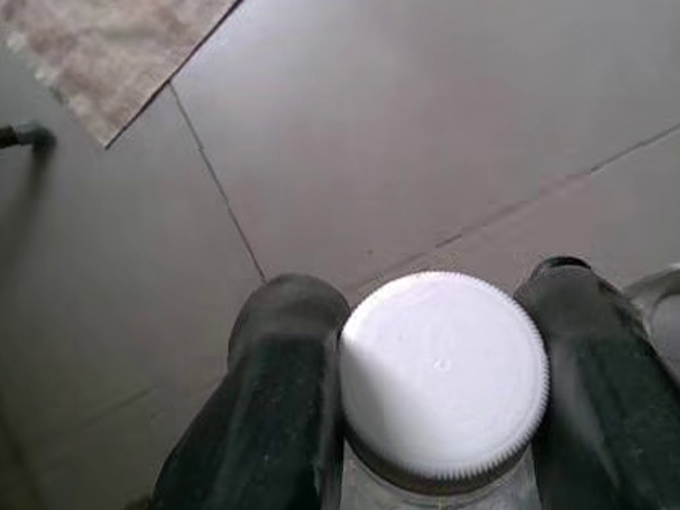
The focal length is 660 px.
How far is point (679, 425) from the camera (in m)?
0.06
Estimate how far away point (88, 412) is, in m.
0.79
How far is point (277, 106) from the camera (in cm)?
66.5
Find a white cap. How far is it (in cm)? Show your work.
Pixel: (444, 374)
Edges: (439, 272), (450, 482)
Apparent span = √((450 - 439)² + (482 - 272)²) = 210 px
Actual span ≈ 2.7 cm
Distance from the camera = focal length × actual span / apparent span = 660 × 2.7 / 210 = 8.5 cm
